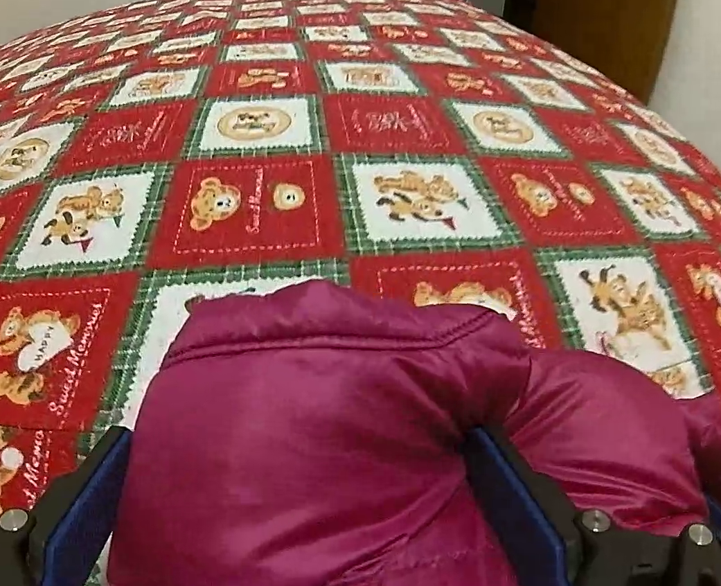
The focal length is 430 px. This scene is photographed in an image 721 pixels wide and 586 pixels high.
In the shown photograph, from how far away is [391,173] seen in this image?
0.232 meters

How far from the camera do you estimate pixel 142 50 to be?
41.6 centimetres

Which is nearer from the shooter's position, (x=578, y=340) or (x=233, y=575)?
(x=233, y=575)

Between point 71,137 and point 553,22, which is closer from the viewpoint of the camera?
point 71,137

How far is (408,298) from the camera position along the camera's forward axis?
6.67 inches

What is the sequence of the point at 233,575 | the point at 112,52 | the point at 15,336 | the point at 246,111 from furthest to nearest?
the point at 112,52
the point at 246,111
the point at 15,336
the point at 233,575

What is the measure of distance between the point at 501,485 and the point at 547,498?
0.56 inches

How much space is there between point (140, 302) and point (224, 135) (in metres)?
0.143

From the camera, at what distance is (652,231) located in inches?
9.02

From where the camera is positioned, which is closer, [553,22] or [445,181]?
[445,181]

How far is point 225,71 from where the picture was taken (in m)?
0.340

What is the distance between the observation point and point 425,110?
29.9cm

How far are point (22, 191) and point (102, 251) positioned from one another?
111 millimetres

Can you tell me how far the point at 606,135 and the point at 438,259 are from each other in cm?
27.1

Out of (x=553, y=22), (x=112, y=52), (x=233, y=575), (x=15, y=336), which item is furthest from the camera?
(x=553, y=22)

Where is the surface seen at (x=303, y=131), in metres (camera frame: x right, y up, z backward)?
(-0.035, 0.104, -0.259)

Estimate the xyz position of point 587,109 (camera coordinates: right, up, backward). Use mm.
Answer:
(240, 188, -365)

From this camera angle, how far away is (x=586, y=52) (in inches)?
72.94

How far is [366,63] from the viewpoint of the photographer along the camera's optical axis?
1.218 ft

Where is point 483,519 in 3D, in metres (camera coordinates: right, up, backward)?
(0.032, -0.055, -0.091)

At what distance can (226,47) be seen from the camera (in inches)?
15.89

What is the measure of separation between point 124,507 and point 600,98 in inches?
21.74

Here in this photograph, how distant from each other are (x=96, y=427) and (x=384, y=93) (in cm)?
30.5
